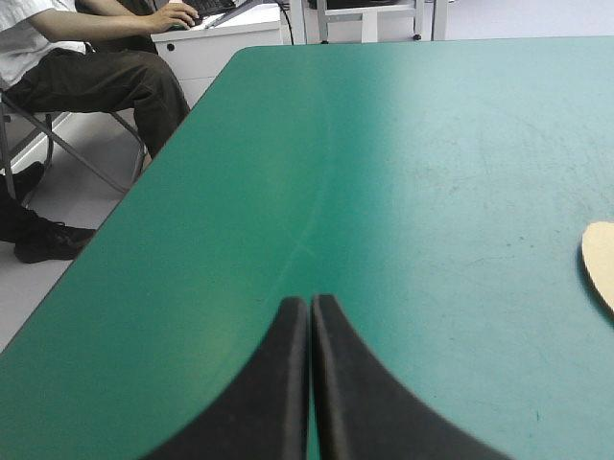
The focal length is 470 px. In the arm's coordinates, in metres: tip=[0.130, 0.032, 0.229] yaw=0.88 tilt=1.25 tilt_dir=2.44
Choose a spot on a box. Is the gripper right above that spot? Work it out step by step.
Box: at (599, 264)
Spot straight below the gripper: below the picture
Offset right in the picture ≈ 0.215 m
Offset up in the picture ≈ 0.164 m
Picture right, in the arm's axes = (cos(yaw), sin(yaw)) = (cos(0.88), sin(0.88)) = (0.637, 0.771)
Picture up, in the arm's axes = (-sin(yaw), cos(yaw)) = (-0.771, 0.637)
Move = offset right × picture right + offset up × picture up = 0.215 × (0.637, 0.771) + 0.164 × (-0.771, 0.637) = (0.011, 0.270) m
Goal = tip + move = (0.130, 0.032) + (0.011, 0.270) = (0.141, 0.302) m
Distance to move = √(0.011² + 0.270²) = 0.270 m
Lined up (within 0.02 m)? 0.270 ≥ 0.02, so no
